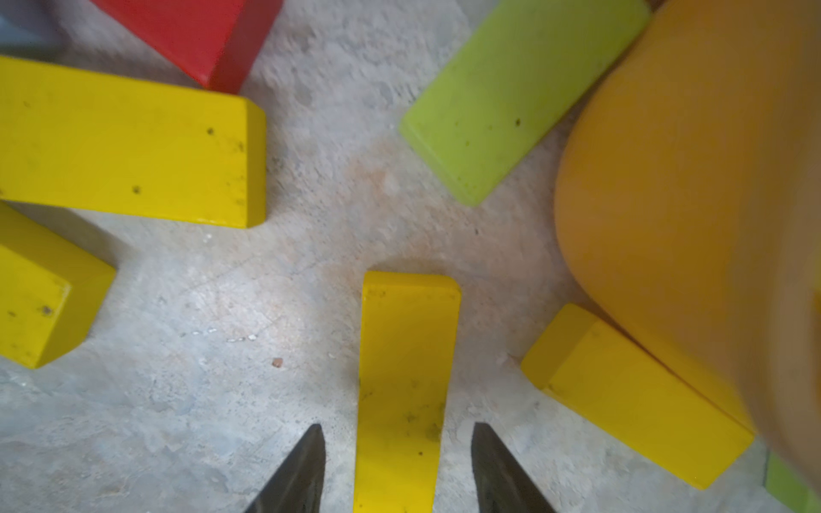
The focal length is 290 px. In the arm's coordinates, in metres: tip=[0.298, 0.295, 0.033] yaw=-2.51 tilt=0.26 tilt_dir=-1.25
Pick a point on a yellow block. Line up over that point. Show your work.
Yellow block: pixel (635, 399)
Spot straight below the gripper: (400, 435)
Error right in the picture ~ 0.083 m
Error up in the picture ~ 0.007 m
Picture right, in the arm's axes = (cos(yaw), sin(yaw)) = (cos(-2.51), sin(-2.51)) = (-0.807, -0.590)
Picture up, in the arm's axes = (-sin(yaw), cos(yaw)) = (0.590, -0.807)
Move = error right * picture right + error up * picture up = 0.083 * (-0.807, -0.590) + 0.007 * (0.590, -0.807) = (-0.063, -0.055) m
Target = tip + move = (0.298, 0.295) + (-0.063, -0.055) = (0.235, 0.240) m
Length of the move = sqrt((-0.063)**2 + (-0.055)**2) = 0.084 m
Already lined up (within 0.02 m)? 0.084 >= 0.02, so no
